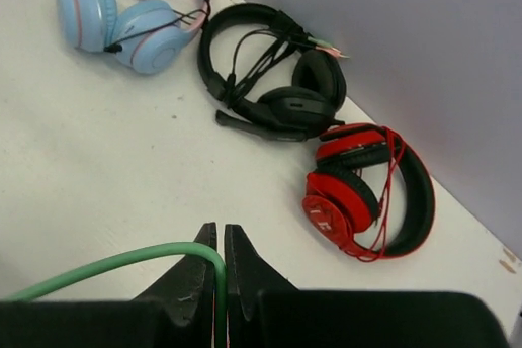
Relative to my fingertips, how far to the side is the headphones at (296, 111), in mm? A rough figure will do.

87mm to the right or so.

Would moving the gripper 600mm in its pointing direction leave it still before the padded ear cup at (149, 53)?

No

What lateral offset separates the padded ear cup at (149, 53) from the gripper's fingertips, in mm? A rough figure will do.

I'd say 77mm to the left.

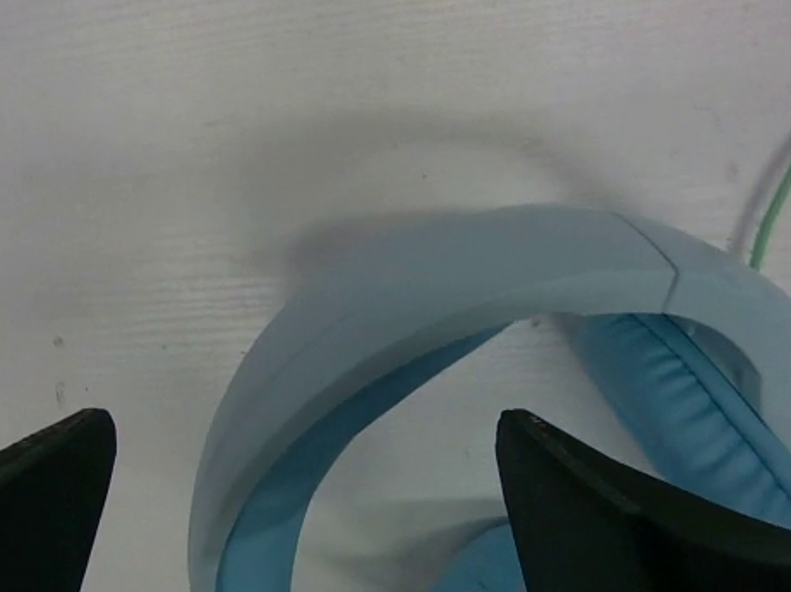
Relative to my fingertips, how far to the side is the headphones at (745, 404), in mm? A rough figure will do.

104mm to the right or so.

